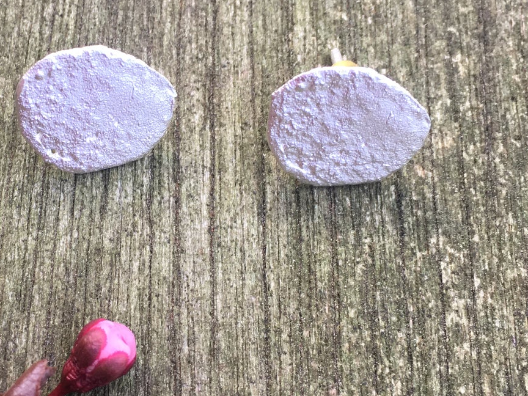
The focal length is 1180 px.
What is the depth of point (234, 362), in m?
0.09
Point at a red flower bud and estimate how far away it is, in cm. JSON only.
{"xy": [93, 362], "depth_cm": 8.5}
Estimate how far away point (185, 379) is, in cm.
9.0
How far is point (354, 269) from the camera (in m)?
0.09
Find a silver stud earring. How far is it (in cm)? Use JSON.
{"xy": [344, 124], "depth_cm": 9.1}
